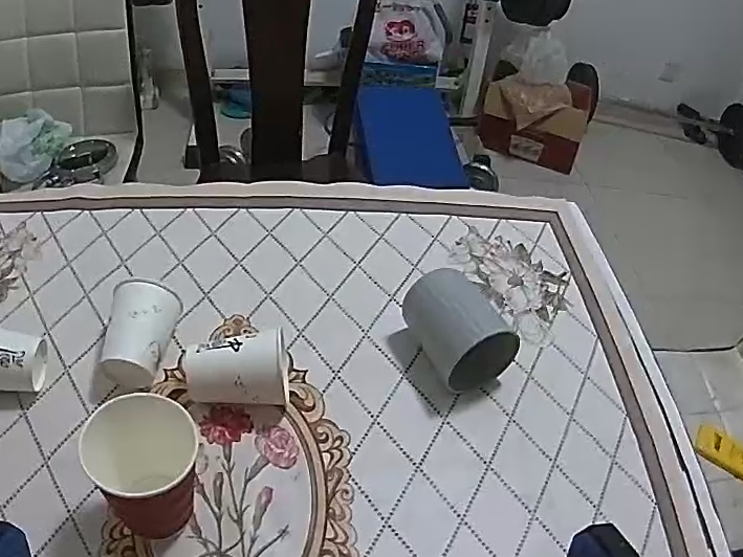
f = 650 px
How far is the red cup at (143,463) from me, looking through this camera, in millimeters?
473 mm

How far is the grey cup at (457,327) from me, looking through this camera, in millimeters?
601 mm

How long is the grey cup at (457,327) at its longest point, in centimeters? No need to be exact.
13 cm

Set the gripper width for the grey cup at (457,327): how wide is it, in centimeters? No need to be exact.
9 cm

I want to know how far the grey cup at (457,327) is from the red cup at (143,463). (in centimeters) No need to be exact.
32 cm

